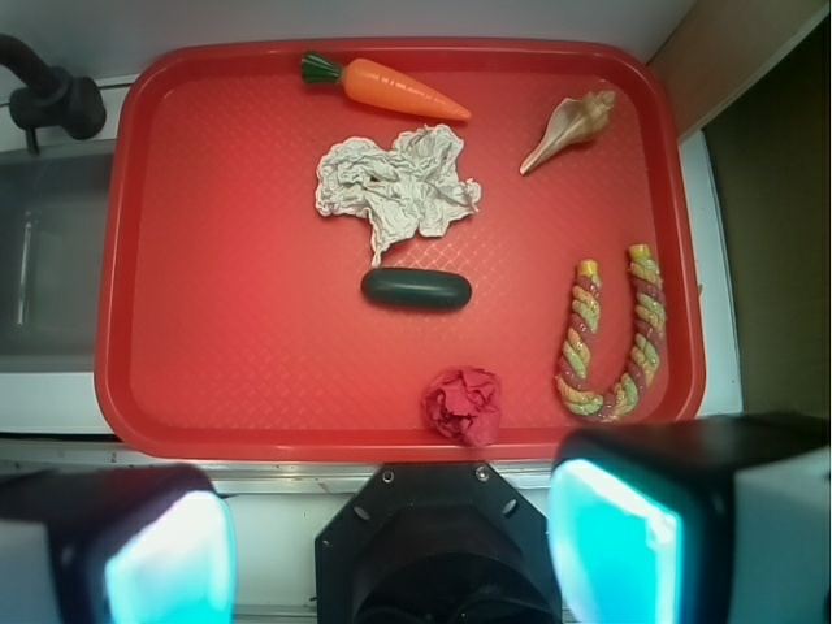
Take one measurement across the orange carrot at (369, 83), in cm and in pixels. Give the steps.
True size ≈ 12.7 cm
Edges: (302, 61), (470, 117)
Size in pixels = √((470 − 302)² + (117 − 61)²) = 177 px
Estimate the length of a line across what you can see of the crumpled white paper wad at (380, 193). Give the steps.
True size ≈ 9.1 cm
Edges: (335, 215), (456, 158)
Size in pixels = √((456 − 335)² + (215 − 158)²) = 134 px
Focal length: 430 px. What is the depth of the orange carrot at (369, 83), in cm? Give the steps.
Depth = focal length × true size ÷ size in pixels = 430 × 12.7 ÷ 177 = 30.9 cm
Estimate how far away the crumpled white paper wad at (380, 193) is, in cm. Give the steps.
Depth = focal length × true size ÷ size in pixels = 430 × 9.1 ÷ 134 = 29.2 cm
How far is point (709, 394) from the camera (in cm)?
29.9
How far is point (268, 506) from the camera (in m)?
0.28
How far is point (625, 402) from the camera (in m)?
0.28
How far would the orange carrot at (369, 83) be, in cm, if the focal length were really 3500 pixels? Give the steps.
Depth = focal length × true size ÷ size in pixels = 3500 × 12.7 ÷ 177 = 251.1 cm
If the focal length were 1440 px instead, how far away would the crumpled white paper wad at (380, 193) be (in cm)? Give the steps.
Depth = focal length × true size ÷ size in pixels = 1440 × 9.1 ÷ 134 = 97.8 cm
